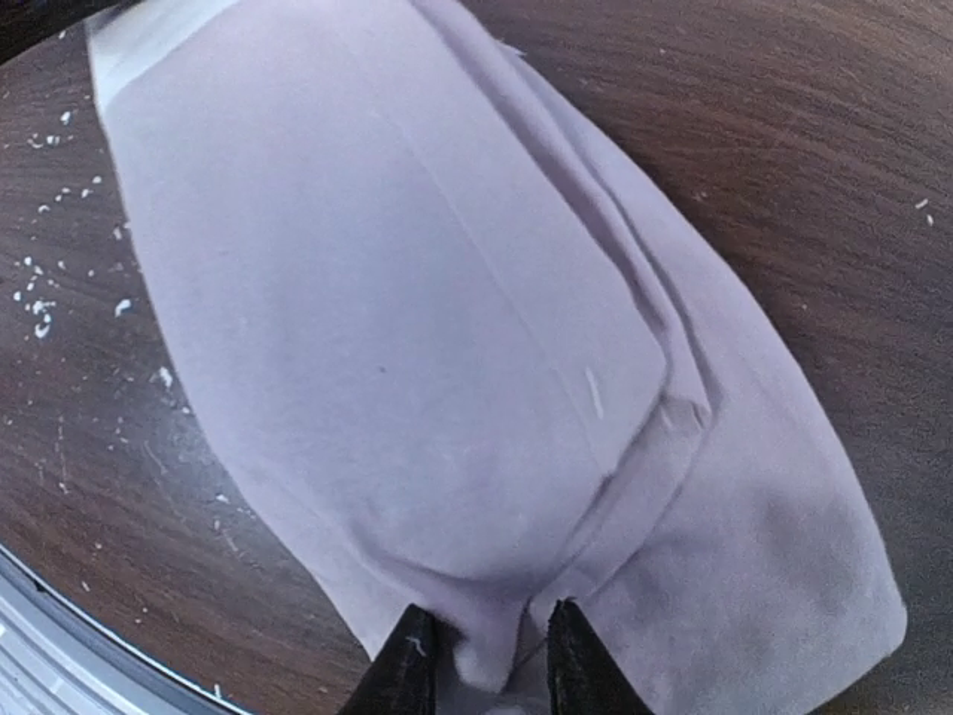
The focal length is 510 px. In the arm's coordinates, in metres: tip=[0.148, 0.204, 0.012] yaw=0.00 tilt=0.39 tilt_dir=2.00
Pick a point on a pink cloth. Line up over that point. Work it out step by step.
Pink cloth: pixel (478, 373)
Going straight down, the gripper lands at: (492, 622)
Error right in the image ~ -0.001 m
Error up in the image ~ 0.051 m
Image right, in the arm's axes = (cos(yaw), sin(yaw)) = (cos(0.00), sin(0.00)) = (1.000, 0.000)
Image up, in the arm's axes = (-sin(yaw), cos(yaw)) = (0.000, 1.000)
Move = error right * image right + error up * image up = -0.001 * (1.000, 0.000) + 0.051 * (0.000, 1.000) = (-0.001, 0.051) m
Target = tip + move = (0.148, 0.204) + (-0.001, 0.051) = (0.147, 0.255) m
Length of the move = sqrt((-0.001)**2 + 0.051**2) = 0.051 m
Lined up before the move (within 0.02 m)? 0.051 >= 0.02, so no
